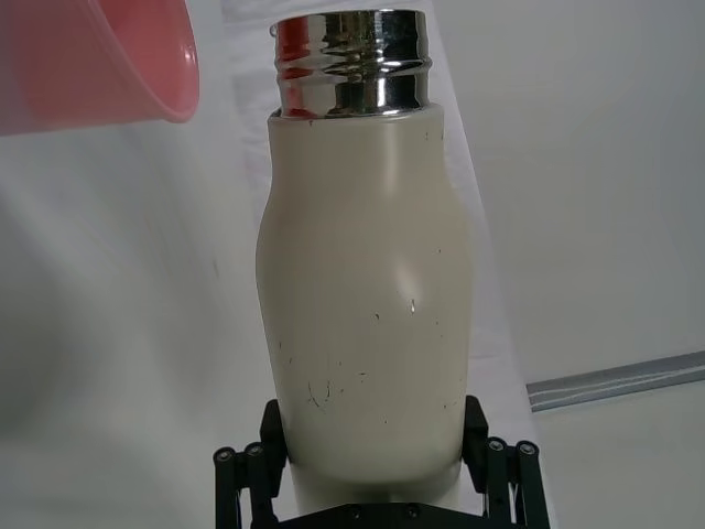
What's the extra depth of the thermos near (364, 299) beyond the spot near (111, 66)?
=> 0.029 m
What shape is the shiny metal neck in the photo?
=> It is a short cylinder with ridges around it.
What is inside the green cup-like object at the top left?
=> It's pink, not green, and no contents are visible.
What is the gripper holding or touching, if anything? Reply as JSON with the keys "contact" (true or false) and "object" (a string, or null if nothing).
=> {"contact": true, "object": "bottle"}
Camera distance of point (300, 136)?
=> 0.110 m
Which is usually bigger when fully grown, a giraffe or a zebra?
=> A giraffe is usually much bigger than a zebra.
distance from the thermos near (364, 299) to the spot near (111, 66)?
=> 0.079 m
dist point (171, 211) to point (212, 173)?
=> 0.130 m
